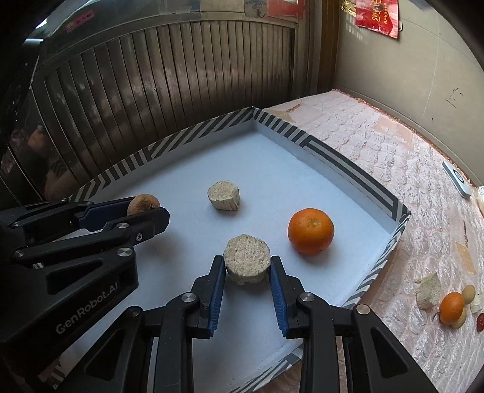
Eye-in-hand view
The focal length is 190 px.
If a cloth were dragged sideways across the view toward the left, which would be the final one it met, the pale chunk or the dark slatted metal shutter?
the dark slatted metal shutter
If I poke the right side of the dark slatted metal shutter, as seen in the image, does it move closer to the pale chunk?
no
Using the usual image convention with the origin at the top-left corner, which has a smaller row index: the pale chunk or the dark slatted metal shutter?
the dark slatted metal shutter
If a function returns true when its first argument is farther from the camera, does `check(the pale chunk, the dark slatted metal shutter)` return true?
no
With one ping from a sonar on the camera, would it pick up the echo off the pale chunk before the one off the dark slatted metal shutter?
yes
With sorted(objs, key=lambda o: -o.x), would the pink patterned cloth at pixel 393,156 appear after or before a detection at the image's centre column?
before
